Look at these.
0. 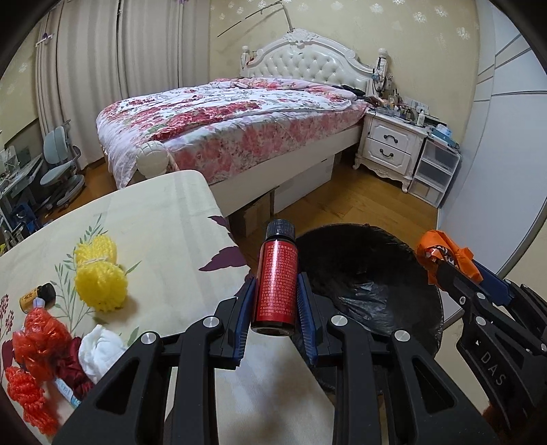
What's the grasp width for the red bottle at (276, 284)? 2.1 cm
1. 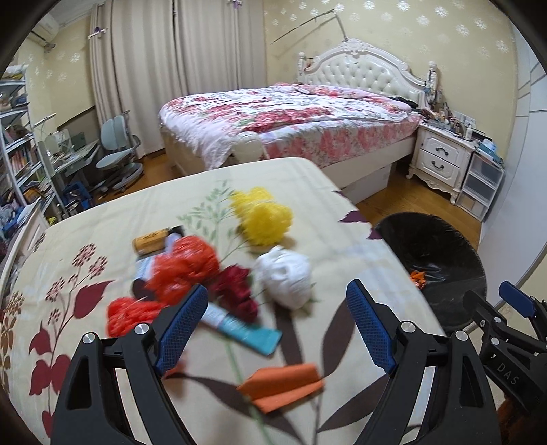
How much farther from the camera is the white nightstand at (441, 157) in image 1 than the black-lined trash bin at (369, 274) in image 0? 87.5 cm
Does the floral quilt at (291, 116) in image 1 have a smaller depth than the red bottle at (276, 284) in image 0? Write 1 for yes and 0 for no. 0
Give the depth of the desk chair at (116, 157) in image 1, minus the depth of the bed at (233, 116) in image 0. 94.9 cm
